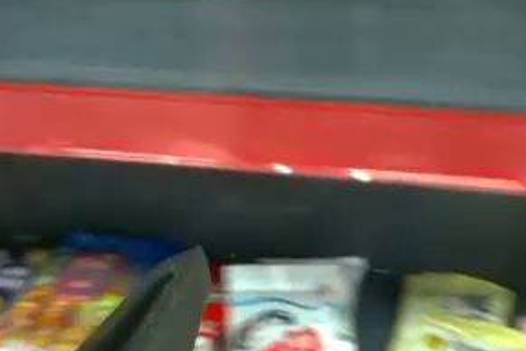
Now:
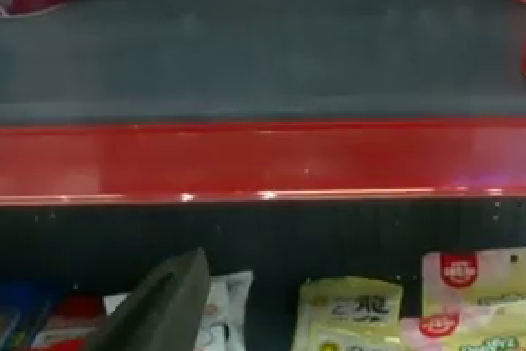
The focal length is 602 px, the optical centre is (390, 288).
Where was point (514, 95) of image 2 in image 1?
out of view
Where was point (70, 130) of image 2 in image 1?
[272, 102]
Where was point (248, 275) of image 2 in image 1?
[358, 261]
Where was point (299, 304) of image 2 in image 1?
[404, 295]
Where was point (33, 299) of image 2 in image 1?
[160, 260]
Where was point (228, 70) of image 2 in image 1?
[411, 59]
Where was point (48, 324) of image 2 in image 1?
hidden
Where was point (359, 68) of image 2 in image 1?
out of view
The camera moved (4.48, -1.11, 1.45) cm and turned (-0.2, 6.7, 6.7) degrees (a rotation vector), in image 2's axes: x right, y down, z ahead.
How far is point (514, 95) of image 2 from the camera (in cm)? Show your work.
In image 1: out of view, so can't triangulate
Estimated depth ≈ 29.7 cm
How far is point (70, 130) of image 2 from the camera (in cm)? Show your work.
In image 1: (272, 102)
Lens distortion: small
Without the rotation = (272, 102) rotated by (0.2, -6.7, -6.7) degrees = (175, 113)
Shift in x = 175 − 70 = 105 px
Pixels from centre = 175 − 390 = -215 px
Depth = (focal length × move right − pixels from centre × move ahead) / shift = (602 × 4.48 − (-215) × 1.45) / 105 = (2696.96 − (-311.75)) / 105 = 3008.71 / 105 = 28.7 cm
